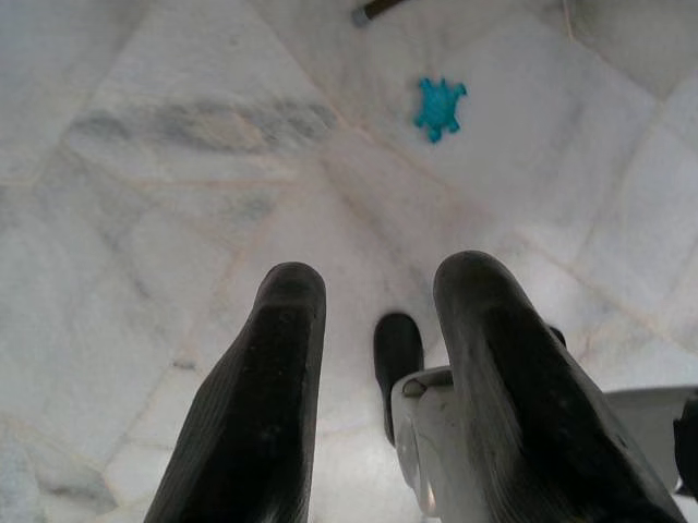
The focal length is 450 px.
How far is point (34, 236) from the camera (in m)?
0.645
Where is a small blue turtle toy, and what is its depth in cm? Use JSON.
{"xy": [440, 100], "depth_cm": 62.9}
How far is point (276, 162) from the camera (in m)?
0.639
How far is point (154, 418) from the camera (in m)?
0.635
